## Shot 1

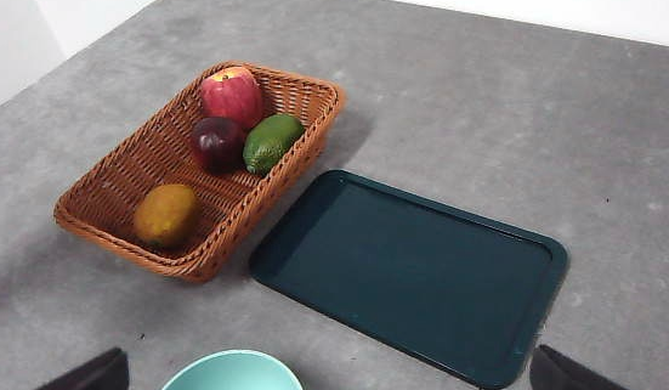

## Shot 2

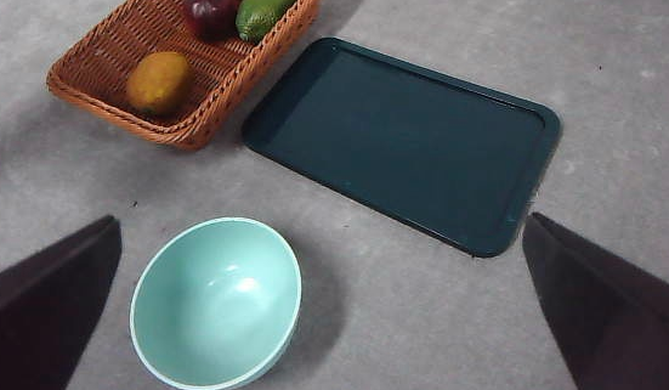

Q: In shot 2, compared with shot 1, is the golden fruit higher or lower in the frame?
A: higher
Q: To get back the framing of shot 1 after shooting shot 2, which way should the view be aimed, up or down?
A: up
